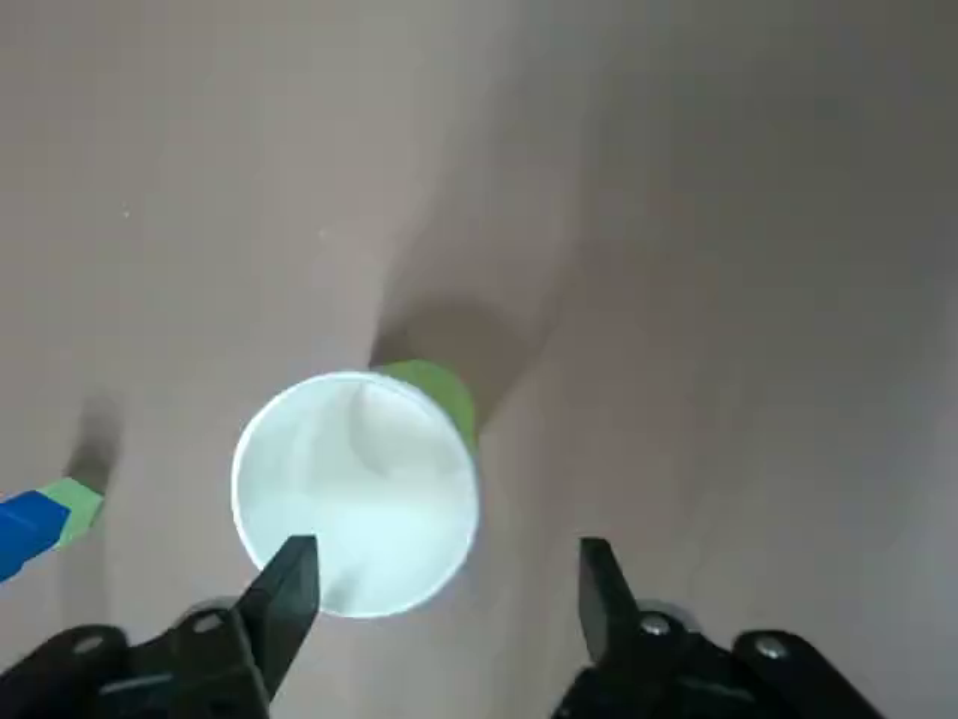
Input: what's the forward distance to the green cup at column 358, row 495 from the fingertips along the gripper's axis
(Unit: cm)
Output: 7.3
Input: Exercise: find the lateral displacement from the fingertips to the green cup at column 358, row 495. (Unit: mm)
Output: 42 to the left
